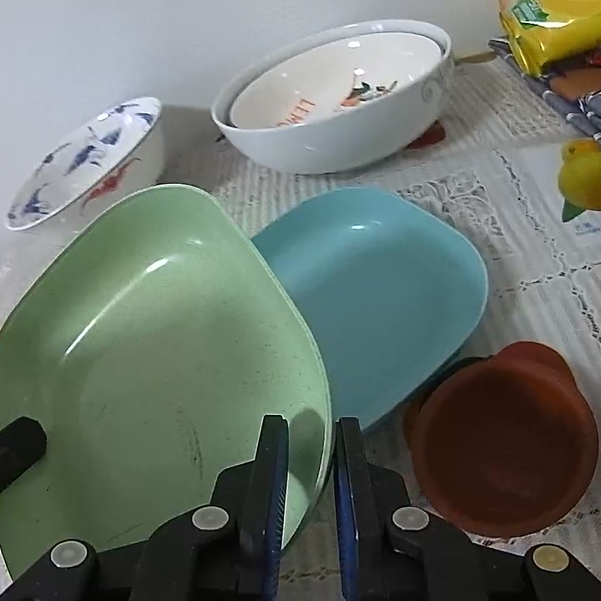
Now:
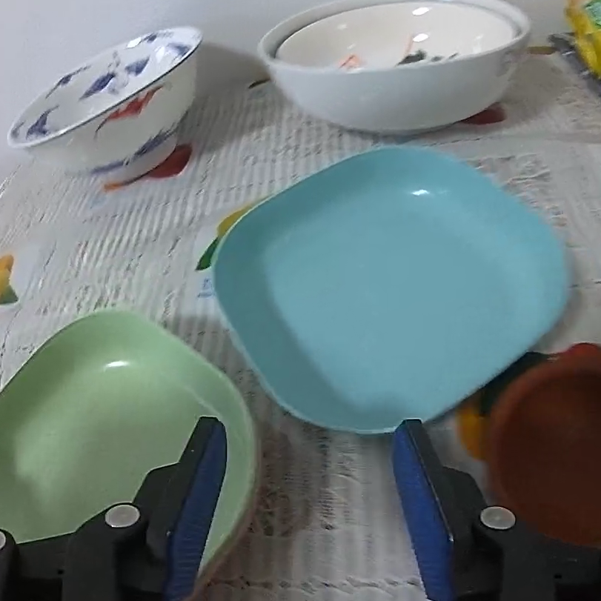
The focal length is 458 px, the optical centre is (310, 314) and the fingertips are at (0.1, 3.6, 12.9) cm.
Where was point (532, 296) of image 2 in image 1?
[461, 309]
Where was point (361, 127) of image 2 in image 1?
[312, 172]
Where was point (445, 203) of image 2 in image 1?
[380, 234]
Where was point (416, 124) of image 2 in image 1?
[362, 160]
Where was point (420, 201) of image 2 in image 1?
[358, 235]
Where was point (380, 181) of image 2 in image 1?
[323, 223]
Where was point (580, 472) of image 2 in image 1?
[510, 461]
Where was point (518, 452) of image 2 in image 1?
[443, 451]
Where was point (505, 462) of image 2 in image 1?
[432, 461]
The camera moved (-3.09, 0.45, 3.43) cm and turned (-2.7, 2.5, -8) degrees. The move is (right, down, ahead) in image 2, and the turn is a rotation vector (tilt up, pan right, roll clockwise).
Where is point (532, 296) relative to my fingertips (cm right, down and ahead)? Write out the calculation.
In image 1: (461, 309)
Lens distortion: too large to triangulate
Estimated depth: about 17.8 cm
Right of the camera: about 9.4 cm
Down from the camera: about -0.8 cm
Offset = (right, down, depth) - fingertips = (9.4, -0.8, 17.8) - (0.1, 3.6, 12.9) = (9.3, -4.4, 4.9) cm
Between the fingers? no
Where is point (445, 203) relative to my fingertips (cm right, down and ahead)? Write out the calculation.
In image 1: (380, 234)
Lens distortion: small
Corrected for the turn = (380, 234) rotated by (2.7, -2.5, 8) degrees = (372, 221)
Shift in x = 372 - 445 = -73 px
Pixels from centre = 372 - 310 = 62 px
Depth = (focal length * move right - pixels from centre * move ahead) / shift = (458 * (-3.09) - 62 * 3.43) / (-73) = (-1415.22 - 212.66) / (-73) = -1627.88 / (-73) = 22.3 cm
Right of the camera: about 6.9 cm
Down from the camera: about -5.7 cm
Offset = (right, down, depth) - fingertips = (6.9, -5.7, 22.3) - (0.1, 3.6, 12.9) = (6.8, -9.3, 9.4) cm
Between the fingers? no
